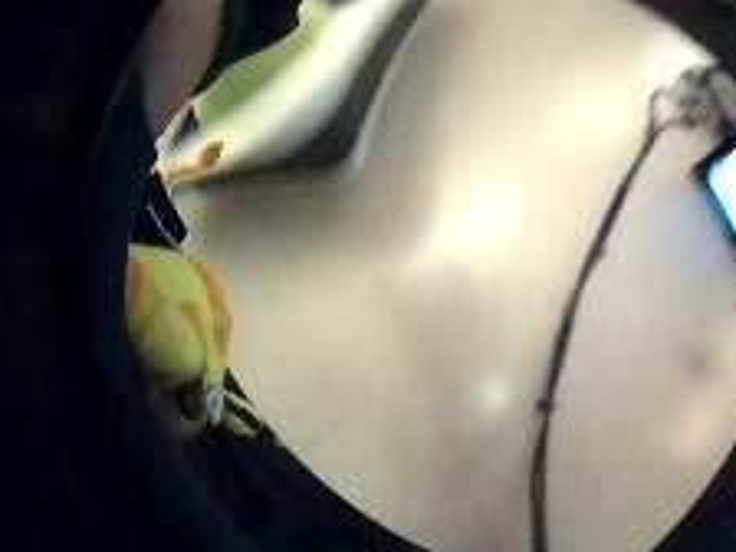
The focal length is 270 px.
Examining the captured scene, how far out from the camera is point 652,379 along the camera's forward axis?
11.4 centimetres

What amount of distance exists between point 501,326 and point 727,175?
0.262 m

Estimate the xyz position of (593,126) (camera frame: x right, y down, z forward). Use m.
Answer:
(0.193, -0.142, 0.157)

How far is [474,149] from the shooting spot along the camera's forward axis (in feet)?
0.644

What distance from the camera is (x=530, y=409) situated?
15.3 cm

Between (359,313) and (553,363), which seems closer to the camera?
(553,363)

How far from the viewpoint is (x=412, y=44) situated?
251mm

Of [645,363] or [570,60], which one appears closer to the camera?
[645,363]

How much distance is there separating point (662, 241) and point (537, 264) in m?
0.123

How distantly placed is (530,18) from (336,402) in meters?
0.499

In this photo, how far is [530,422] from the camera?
0.498 feet

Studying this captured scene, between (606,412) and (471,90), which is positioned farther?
(471,90)

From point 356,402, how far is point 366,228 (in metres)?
0.132

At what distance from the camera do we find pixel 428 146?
21.2 cm

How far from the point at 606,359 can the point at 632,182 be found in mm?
159

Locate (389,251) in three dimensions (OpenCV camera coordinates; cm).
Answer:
(1.6, -1.8, 20.7)

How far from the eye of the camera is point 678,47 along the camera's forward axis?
96mm

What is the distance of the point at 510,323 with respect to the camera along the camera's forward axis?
0.166 m

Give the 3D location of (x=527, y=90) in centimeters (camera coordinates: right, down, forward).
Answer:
(13.7, -18.6, 18.8)

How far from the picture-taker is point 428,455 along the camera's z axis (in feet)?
0.578

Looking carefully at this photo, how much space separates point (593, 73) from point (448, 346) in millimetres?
327
